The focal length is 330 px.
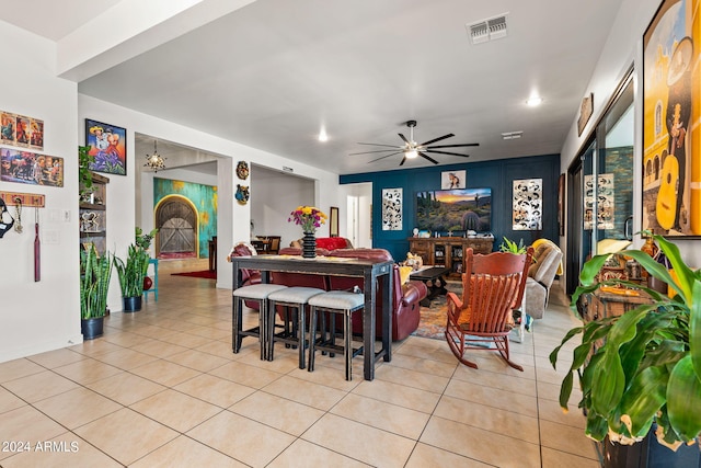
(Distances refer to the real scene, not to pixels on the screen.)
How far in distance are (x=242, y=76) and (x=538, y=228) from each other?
282 inches

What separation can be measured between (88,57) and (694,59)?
422 cm

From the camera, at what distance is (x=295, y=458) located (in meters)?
1.69

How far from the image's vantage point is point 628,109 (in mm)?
2742

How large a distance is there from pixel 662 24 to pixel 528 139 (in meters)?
5.08

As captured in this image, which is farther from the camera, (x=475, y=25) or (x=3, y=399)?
(x=475, y=25)

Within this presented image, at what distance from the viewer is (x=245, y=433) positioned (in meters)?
1.90

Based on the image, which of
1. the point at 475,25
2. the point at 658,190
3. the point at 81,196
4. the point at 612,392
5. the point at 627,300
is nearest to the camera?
the point at 612,392

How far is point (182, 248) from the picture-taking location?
1030 cm

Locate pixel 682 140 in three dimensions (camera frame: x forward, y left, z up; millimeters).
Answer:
(1534, -1537, 430)

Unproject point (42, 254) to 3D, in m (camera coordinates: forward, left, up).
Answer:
(3.21, 2.99, -0.20)

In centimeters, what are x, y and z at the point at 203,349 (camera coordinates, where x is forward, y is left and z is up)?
(329, 146, -114)

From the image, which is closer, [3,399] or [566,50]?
[3,399]

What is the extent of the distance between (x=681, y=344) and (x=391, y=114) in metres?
4.64

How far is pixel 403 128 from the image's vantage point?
578 centimetres

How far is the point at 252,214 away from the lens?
11875 mm

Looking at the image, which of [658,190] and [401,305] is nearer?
[658,190]

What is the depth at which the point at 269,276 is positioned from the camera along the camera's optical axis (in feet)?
12.5

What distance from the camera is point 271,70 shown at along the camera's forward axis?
371 cm

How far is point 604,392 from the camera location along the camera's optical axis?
0.96 m

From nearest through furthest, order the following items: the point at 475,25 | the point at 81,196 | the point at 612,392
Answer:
the point at 612,392 → the point at 475,25 → the point at 81,196

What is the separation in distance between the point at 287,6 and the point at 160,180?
8593 millimetres

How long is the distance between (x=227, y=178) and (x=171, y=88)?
8.58 feet
